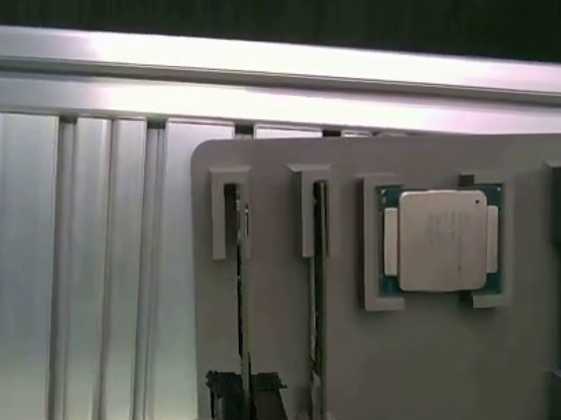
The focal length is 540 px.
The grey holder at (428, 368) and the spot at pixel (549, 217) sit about 87 mm from each other.
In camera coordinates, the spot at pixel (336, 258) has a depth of 244 mm.
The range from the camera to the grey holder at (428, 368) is 252 mm.
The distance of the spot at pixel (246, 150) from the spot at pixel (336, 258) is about 63 mm.
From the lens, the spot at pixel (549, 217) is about 257 mm away.
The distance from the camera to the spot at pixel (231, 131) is 244 mm.
